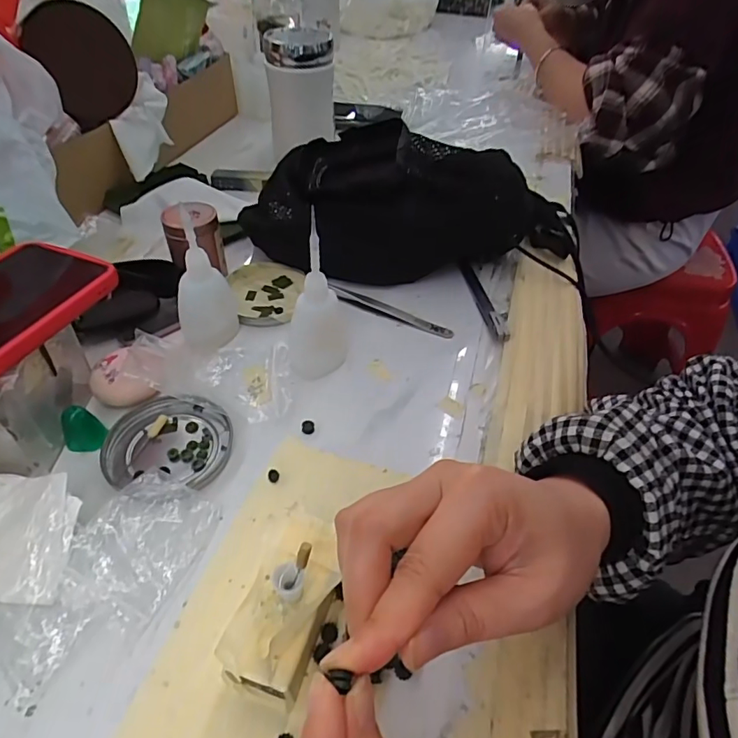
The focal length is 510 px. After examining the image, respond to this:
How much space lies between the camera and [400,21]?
109.3 cm

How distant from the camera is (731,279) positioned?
3.334 feet

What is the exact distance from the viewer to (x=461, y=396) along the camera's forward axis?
0.38 m

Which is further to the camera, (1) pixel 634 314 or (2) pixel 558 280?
(1) pixel 634 314

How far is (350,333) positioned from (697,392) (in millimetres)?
255

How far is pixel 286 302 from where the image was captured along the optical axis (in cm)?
43.9

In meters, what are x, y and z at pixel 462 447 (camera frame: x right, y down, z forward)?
(0.064, 0.053, 0.344)

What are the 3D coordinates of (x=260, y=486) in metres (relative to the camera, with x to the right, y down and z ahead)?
(-0.068, 0.073, 0.316)

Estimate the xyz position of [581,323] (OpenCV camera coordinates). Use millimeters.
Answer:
(185, -40, 441)

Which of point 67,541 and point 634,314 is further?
point 634,314

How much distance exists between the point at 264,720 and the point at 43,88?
0.49 meters

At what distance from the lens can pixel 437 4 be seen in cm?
118.5

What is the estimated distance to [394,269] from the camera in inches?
18.03

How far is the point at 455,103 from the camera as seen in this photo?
2.179 feet

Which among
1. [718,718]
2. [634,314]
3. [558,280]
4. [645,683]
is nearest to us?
[718,718]

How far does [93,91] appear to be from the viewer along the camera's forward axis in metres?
0.52

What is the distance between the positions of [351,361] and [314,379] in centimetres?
3.4

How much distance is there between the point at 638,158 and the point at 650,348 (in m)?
0.86

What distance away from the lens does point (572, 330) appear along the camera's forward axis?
0.43 m

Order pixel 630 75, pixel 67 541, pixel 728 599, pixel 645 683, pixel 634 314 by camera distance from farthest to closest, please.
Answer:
pixel 634 314 → pixel 630 75 → pixel 645 683 → pixel 67 541 → pixel 728 599

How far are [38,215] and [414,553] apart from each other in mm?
422

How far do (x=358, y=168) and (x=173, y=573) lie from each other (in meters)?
0.33

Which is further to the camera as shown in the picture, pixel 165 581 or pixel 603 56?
pixel 603 56
